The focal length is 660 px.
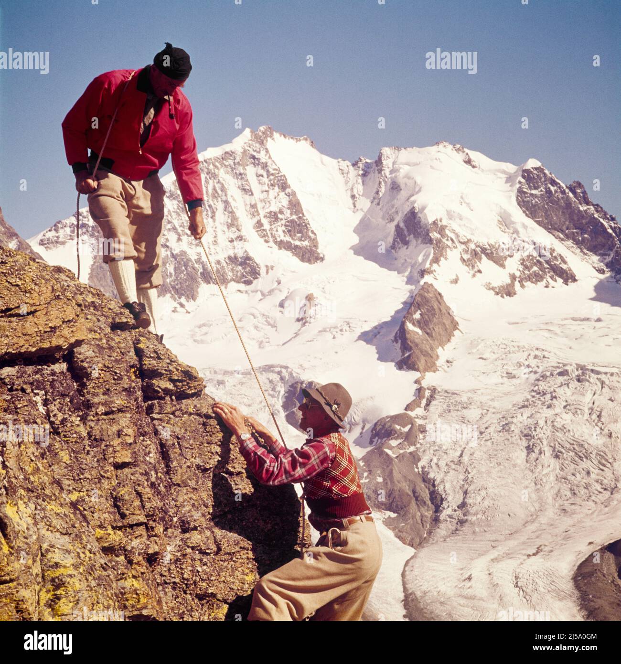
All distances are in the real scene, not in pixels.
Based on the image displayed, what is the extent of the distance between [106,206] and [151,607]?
461 cm

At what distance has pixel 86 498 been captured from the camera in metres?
5.93

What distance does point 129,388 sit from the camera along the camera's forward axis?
710cm

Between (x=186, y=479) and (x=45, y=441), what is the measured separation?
5.20 feet

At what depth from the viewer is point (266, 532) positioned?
23.1ft

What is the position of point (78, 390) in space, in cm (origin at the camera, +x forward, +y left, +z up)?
(674, 238, -61)

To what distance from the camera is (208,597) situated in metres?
6.36

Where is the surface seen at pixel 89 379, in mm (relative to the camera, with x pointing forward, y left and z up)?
(6812, 2291, -488)

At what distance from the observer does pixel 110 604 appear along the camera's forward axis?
16.6ft

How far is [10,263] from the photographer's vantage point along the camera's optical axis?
254 inches

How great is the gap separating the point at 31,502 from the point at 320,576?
2.64 metres

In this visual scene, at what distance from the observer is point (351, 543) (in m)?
6.18

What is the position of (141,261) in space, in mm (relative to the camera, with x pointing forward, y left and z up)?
(8844, 2279, 948)

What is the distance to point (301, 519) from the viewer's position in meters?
7.30

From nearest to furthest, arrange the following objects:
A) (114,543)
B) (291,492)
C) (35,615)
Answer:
1. (35,615)
2. (114,543)
3. (291,492)

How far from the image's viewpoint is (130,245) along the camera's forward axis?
27.2ft

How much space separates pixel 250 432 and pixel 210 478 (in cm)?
67

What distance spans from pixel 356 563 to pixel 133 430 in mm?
2592

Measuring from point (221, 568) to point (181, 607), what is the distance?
0.55 meters

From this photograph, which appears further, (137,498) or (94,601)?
(137,498)

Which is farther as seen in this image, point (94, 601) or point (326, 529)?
point (326, 529)

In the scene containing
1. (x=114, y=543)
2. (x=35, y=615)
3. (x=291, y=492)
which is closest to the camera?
(x=35, y=615)

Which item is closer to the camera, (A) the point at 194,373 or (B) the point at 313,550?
(B) the point at 313,550
